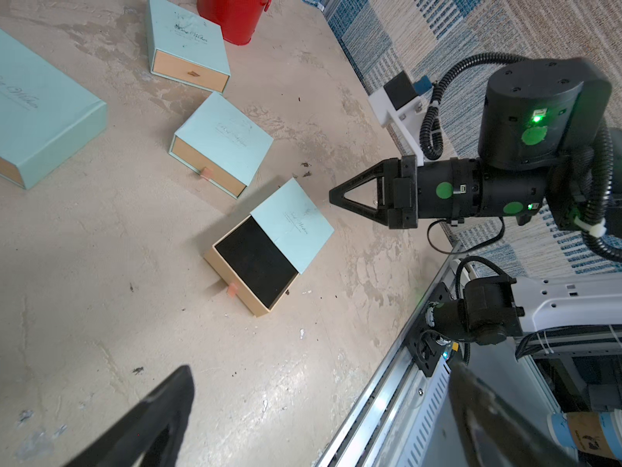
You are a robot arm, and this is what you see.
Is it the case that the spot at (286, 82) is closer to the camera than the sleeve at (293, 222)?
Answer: No
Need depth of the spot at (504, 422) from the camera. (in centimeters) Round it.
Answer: Roughly 7 cm
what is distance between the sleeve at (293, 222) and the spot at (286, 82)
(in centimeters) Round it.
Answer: Roughly 30 cm
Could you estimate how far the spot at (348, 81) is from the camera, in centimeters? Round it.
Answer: Roughly 63 cm
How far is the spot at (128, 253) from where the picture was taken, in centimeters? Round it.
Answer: Roughly 25 cm
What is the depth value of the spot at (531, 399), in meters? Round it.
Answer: Roughly 0.60 m
